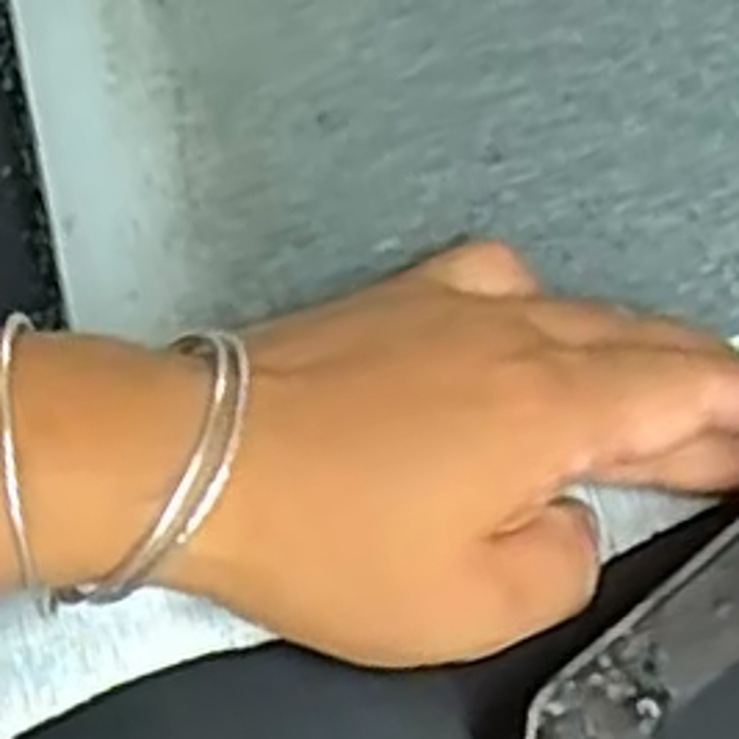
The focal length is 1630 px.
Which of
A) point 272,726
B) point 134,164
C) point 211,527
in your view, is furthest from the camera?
point 134,164

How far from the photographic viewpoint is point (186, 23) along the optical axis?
1.379 ft

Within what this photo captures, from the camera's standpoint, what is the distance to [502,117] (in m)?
0.42

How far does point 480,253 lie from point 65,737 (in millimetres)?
145

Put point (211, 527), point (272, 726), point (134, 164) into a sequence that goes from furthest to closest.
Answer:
point (134, 164), point (272, 726), point (211, 527)

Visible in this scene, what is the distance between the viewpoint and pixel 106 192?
39.9 cm

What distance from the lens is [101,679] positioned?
35.4 cm

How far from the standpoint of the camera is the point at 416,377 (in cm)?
32.7

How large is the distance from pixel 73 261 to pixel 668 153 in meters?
0.15

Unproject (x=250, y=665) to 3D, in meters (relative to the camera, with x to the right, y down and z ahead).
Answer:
(-0.026, 0.066, 0.358)

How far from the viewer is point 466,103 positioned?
422mm

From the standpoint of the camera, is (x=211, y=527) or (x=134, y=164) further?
(x=134, y=164)

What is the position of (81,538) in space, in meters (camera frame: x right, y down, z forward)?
(-0.056, 0.033, 0.311)

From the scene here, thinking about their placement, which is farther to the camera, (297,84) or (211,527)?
(297,84)

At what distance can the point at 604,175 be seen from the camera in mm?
419

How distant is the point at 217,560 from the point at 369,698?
0.201 ft

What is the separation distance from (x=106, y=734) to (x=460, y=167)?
167 mm

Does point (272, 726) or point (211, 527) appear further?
point (272, 726)

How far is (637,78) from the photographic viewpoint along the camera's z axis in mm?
430

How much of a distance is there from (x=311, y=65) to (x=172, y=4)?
1.55 inches

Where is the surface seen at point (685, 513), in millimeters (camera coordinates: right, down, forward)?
(73, 34, 386)

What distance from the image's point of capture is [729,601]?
14.04 inches

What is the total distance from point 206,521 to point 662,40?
19.8 centimetres
